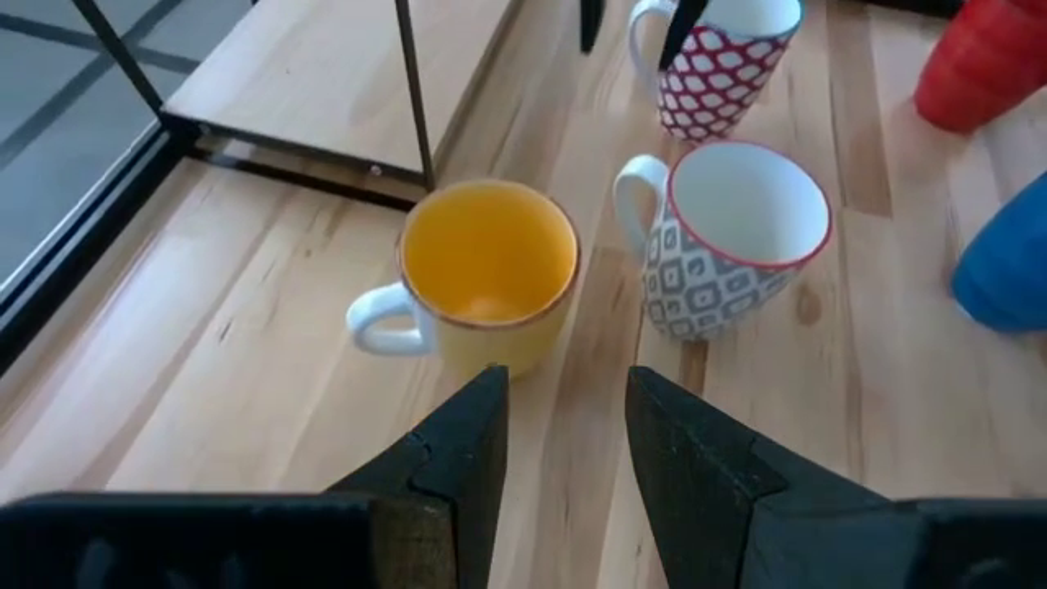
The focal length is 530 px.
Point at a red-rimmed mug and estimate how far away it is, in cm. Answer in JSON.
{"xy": [717, 270], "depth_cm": 26.3}
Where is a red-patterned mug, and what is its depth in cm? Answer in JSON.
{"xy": [707, 89], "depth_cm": 38.4}
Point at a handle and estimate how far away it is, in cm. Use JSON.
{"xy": [383, 303], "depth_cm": 25.1}
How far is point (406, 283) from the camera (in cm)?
23.6
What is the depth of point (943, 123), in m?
0.457
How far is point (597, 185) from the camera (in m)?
0.409
